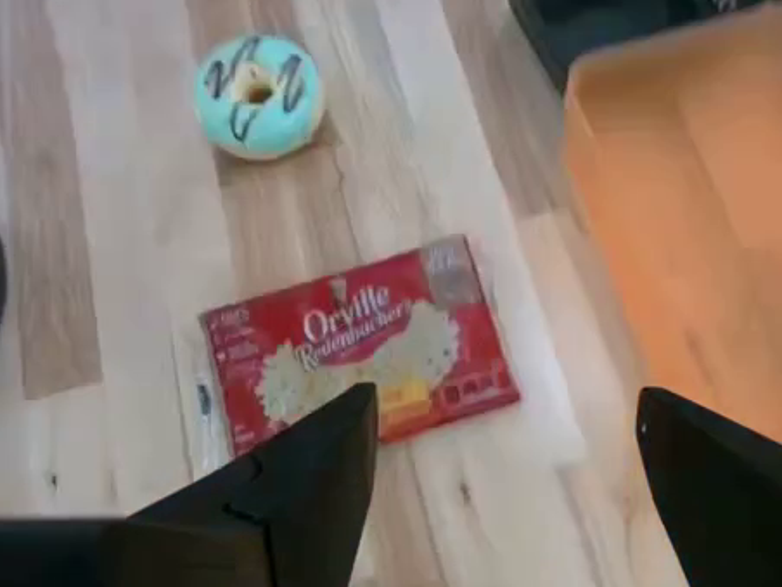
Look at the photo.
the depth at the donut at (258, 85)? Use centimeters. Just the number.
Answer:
35.2
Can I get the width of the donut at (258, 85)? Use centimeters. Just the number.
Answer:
7.8
